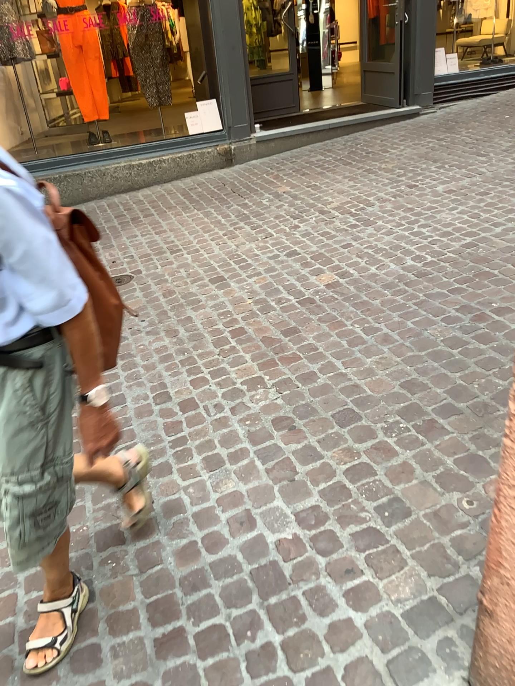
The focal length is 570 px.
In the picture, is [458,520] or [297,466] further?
[297,466]

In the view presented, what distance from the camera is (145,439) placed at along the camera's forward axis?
2.26 metres

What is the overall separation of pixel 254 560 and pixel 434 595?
50 centimetres

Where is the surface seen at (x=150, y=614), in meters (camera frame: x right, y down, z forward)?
(-0.29, 0.76, 1.55)

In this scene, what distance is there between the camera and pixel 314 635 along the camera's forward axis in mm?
1426

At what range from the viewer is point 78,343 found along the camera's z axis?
48.0 inches

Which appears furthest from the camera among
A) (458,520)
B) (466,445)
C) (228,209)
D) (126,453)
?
(228,209)

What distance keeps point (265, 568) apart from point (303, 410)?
0.75m

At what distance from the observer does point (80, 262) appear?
3.92 ft

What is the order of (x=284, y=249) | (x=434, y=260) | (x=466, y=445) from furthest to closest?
(x=284, y=249) > (x=434, y=260) > (x=466, y=445)

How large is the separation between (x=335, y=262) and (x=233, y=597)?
2.33m

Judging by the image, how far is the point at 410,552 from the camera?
159cm

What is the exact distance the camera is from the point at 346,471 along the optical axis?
1.91 m

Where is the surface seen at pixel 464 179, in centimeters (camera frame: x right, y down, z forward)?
(164, -123, 451)

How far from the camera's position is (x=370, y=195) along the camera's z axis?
14.8ft

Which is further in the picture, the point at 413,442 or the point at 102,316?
the point at 413,442

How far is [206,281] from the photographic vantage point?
11.7 ft

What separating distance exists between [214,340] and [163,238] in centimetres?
175

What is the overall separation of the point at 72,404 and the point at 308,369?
1.40 m

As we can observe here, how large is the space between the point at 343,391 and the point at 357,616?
3.28 ft

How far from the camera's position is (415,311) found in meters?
2.81

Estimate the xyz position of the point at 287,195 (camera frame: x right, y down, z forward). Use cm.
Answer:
(26, -119, 488)
